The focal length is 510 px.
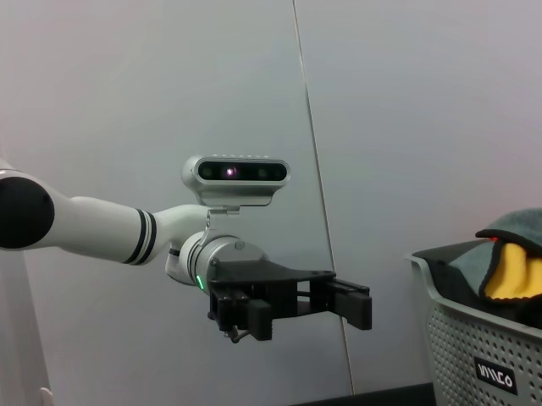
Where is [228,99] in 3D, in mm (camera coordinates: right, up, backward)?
(-65, 142, -686)

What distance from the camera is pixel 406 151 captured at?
702 mm

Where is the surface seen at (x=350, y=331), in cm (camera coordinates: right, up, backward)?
(10.1, -17.4, -70.9)

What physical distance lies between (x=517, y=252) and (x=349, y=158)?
10.05 inches

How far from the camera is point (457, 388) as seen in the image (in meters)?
0.533

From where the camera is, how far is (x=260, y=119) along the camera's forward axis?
0.691m

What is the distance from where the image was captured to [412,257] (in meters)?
0.586

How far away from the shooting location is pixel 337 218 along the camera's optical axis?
70.3 cm

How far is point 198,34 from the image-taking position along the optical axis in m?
0.678

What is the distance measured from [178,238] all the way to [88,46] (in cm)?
33.1

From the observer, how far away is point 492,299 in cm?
47.5

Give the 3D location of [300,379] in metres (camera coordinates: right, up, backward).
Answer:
(0.032, -0.240, -0.709)

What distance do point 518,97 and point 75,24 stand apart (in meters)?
0.596

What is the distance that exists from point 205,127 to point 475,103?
1.206ft

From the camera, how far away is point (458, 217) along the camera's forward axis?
2.322 feet

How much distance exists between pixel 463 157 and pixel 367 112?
14.6 cm

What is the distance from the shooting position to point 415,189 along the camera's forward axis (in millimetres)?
705

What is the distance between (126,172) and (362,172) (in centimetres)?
31.8
